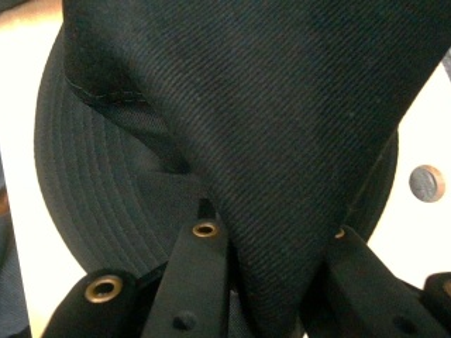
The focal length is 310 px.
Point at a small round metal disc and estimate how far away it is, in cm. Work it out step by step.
Location: (427, 183)
Edges: (427, 165), (427, 202)
Apparent span = 202 - 165 = 37 px
Actual span: about 4.7 cm
Depth = focal length * actual span / apparent span = 310 * 4.7 / 37 = 39.4 cm
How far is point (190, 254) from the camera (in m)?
0.071
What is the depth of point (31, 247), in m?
0.373
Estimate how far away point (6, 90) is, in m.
0.410
